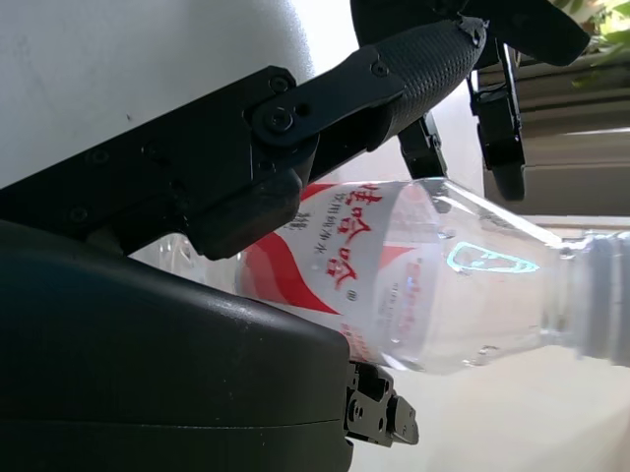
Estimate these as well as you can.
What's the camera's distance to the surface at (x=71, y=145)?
about 14.9 centimetres
